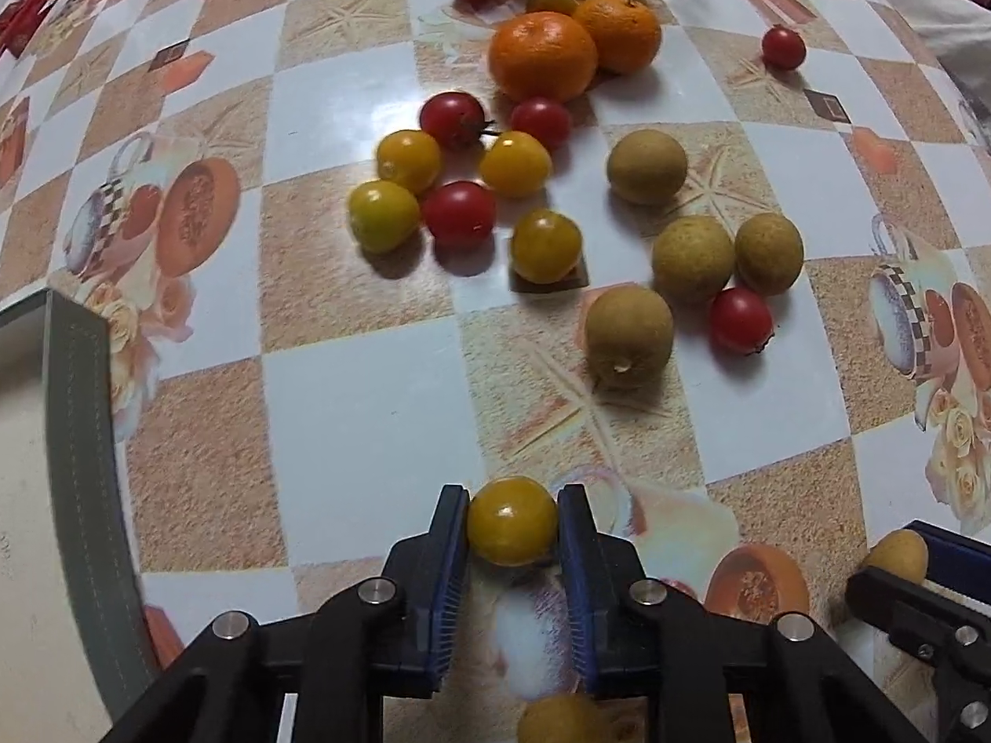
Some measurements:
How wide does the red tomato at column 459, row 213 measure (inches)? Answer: About 0.8 inches, judging by the image.
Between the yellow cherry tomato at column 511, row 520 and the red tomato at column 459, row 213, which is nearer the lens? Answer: The closer one is the yellow cherry tomato.
